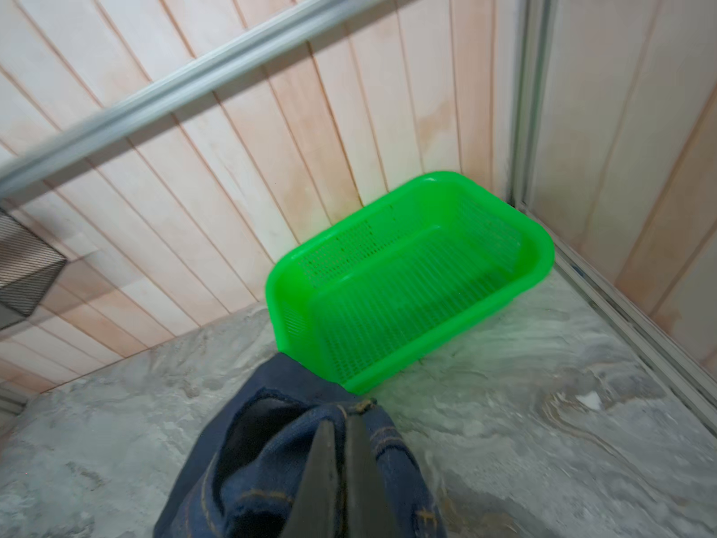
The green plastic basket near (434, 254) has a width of 0.369 m.
